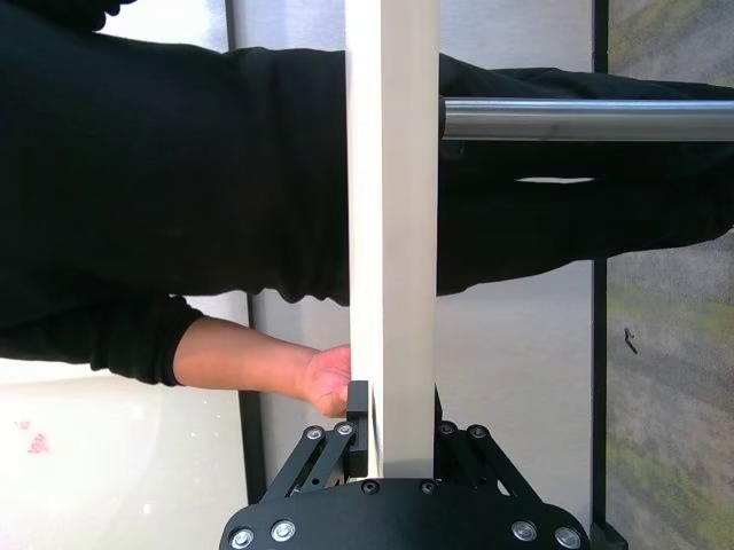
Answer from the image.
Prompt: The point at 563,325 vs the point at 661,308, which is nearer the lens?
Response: the point at 661,308

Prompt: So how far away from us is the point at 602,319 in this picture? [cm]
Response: 130.7 centimeters

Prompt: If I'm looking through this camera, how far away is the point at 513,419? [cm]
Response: 132.8 centimeters

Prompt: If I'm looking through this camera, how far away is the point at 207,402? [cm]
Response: 118.9 centimeters

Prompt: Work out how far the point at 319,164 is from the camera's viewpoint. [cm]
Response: 56.7 centimeters

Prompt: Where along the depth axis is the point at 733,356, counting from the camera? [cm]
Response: 91.4 centimeters

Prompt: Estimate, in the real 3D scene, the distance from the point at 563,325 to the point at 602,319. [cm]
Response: 11.4 centimeters

